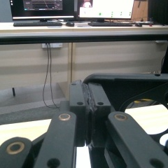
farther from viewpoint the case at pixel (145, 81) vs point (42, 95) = point (42, 95)
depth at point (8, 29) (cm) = 109
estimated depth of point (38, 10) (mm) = 1461
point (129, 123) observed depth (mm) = 67
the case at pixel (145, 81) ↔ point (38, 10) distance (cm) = 161
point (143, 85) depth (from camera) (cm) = 12
